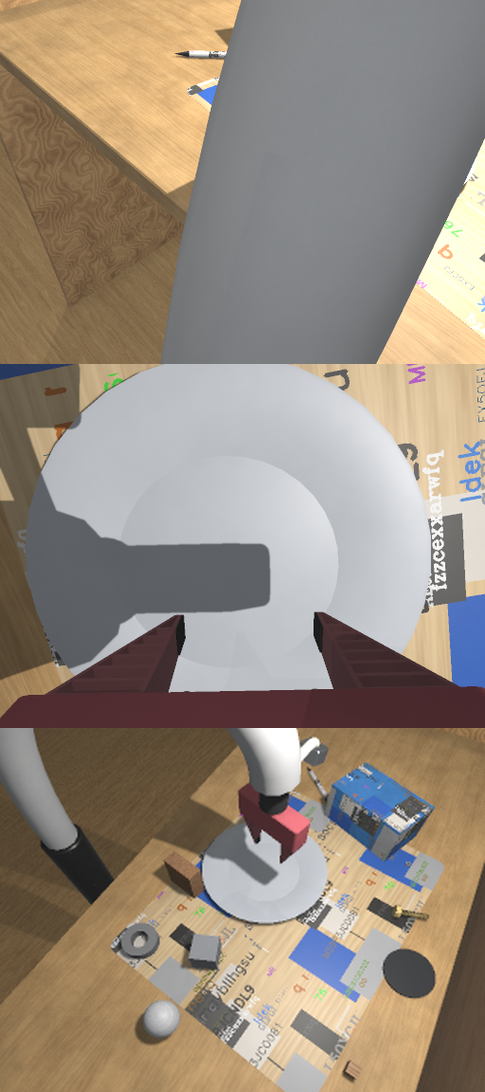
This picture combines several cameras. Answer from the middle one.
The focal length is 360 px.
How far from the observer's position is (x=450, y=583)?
9.53 inches

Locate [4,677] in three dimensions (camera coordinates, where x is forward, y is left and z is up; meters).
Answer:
(0.265, 0.175, -0.097)

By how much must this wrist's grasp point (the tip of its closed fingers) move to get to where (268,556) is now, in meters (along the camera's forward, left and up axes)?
(0.072, -0.014, 0.030)

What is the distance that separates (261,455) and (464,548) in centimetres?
14.7

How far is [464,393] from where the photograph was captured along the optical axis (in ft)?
0.705

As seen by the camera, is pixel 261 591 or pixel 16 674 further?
pixel 16 674

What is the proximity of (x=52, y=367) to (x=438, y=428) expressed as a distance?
236mm

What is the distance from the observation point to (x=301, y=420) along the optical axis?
0.208m

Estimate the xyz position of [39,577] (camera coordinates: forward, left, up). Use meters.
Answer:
(0.229, 0.129, -0.020)

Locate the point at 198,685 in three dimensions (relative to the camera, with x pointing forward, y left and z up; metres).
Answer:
(0.254, 0.031, -0.099)

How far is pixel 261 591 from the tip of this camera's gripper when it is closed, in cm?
7.8

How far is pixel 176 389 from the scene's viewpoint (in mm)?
203

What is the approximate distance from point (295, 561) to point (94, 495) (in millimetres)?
134

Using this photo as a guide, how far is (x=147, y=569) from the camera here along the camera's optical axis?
239 mm

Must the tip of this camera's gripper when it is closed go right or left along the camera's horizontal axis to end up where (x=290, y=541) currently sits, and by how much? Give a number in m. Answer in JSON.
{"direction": "right", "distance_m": 0.028}

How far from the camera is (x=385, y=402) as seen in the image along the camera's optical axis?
217 mm

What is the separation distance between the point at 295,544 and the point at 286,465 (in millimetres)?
50

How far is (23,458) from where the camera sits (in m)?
0.228

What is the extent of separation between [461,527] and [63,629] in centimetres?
27.0

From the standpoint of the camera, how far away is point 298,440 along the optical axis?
213 mm

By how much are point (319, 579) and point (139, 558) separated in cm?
12.0

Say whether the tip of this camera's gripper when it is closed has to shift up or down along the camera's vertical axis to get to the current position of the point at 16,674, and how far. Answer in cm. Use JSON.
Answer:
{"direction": "down", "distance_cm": 5.8}

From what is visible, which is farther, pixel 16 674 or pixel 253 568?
pixel 16 674

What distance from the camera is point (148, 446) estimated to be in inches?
8.48
